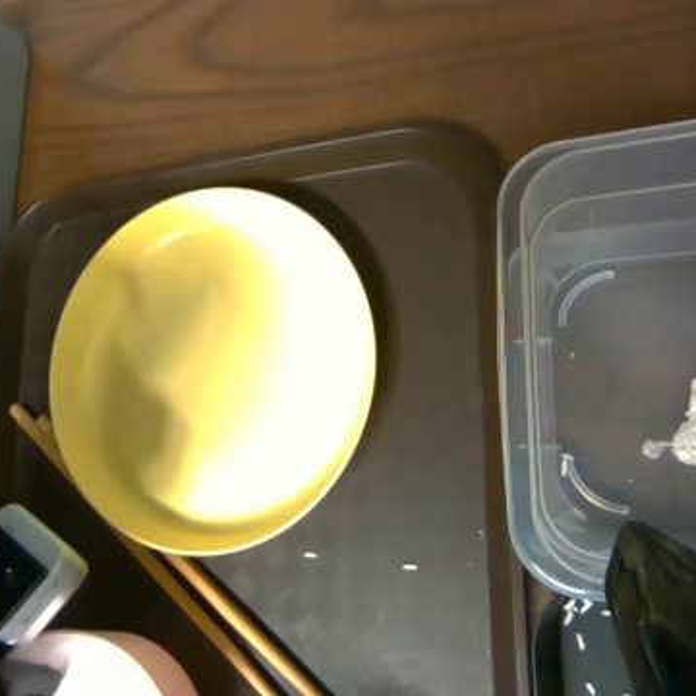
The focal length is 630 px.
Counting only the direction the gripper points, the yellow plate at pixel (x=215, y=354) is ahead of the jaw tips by 0.23 metres.
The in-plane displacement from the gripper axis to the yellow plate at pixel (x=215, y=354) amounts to 0.04 metres left and 0.07 metres down.
